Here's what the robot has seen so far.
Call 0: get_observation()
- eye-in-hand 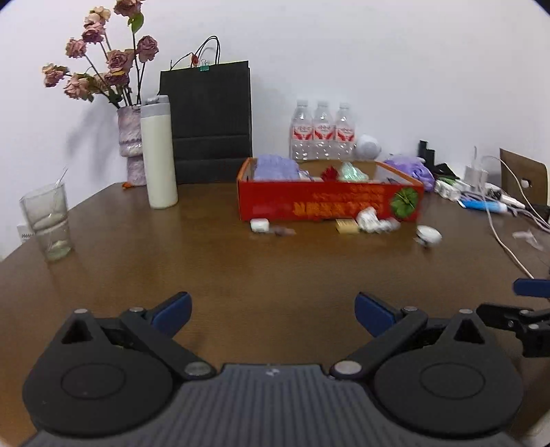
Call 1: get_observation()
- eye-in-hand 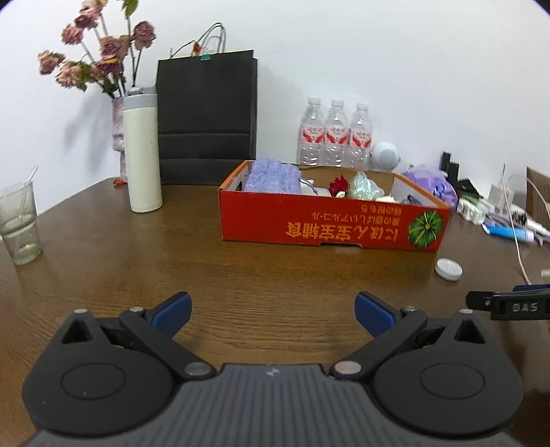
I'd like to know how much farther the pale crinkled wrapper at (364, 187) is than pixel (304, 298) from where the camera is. approx. 8.0 inches
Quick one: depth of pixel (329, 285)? approx. 10.3 inches
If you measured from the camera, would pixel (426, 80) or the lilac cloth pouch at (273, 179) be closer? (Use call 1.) the lilac cloth pouch at (273, 179)
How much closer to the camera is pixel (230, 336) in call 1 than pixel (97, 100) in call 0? 17.7 inches
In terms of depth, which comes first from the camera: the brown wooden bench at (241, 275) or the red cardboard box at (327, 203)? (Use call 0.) the brown wooden bench
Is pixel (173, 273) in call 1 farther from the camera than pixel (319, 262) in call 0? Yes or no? no
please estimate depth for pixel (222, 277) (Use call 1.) approx. 10.5 inches
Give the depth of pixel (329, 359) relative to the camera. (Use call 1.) approx. 6.9 inches
